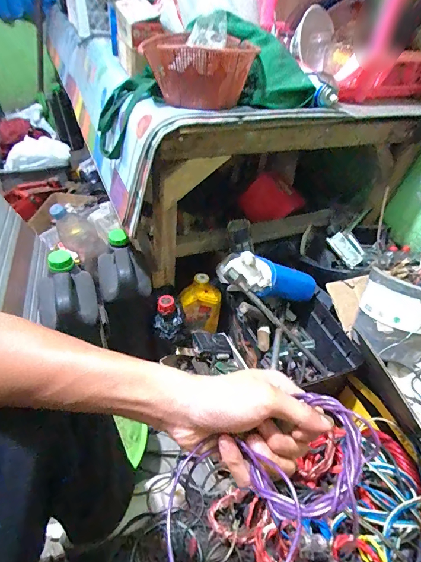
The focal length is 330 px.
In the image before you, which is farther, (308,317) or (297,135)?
(308,317)

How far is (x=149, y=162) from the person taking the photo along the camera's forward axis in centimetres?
60.0

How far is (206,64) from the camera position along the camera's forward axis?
0.552 meters

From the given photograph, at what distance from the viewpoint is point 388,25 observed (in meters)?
0.628

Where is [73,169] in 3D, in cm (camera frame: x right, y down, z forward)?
(-60.7, -49.4, 145.3)

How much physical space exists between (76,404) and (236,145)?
532mm

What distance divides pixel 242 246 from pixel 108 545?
0.670m

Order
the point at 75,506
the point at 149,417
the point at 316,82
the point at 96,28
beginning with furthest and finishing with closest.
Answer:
the point at 96,28 > the point at 316,82 > the point at 75,506 > the point at 149,417

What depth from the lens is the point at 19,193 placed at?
51.56 inches

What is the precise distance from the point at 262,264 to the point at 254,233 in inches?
8.72

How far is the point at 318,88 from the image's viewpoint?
0.660 metres

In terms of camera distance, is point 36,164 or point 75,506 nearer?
point 75,506

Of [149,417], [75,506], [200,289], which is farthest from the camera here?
[200,289]

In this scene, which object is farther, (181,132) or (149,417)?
(181,132)

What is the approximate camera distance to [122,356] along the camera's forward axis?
27.9 cm

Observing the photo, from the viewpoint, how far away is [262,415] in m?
0.240

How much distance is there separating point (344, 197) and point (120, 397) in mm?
923

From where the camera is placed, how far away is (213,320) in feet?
3.082

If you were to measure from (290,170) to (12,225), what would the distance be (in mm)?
784

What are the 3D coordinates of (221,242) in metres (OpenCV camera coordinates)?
(0.029, -0.101, 0.869)

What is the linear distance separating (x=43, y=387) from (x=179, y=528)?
1.550 ft

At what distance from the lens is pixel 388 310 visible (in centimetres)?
64.7

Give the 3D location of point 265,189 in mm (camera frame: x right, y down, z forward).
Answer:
(166, -273, 984)
